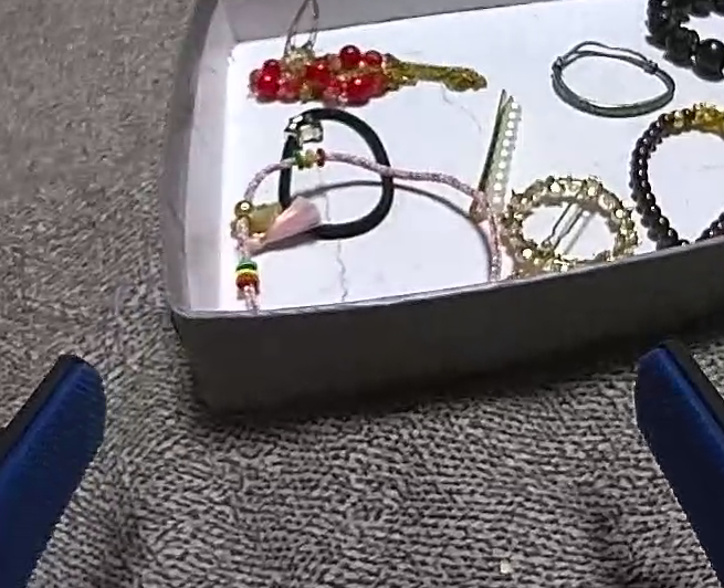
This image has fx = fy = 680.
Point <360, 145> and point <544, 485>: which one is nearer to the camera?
point <544, 485>

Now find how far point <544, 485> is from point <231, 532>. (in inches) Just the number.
2.7

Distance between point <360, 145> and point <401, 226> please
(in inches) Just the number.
1.6

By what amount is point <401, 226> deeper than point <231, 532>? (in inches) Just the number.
2.1

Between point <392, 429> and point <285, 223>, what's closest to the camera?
point <392, 429>

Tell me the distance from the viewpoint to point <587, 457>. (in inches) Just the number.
5.7

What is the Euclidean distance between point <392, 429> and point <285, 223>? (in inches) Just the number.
2.7

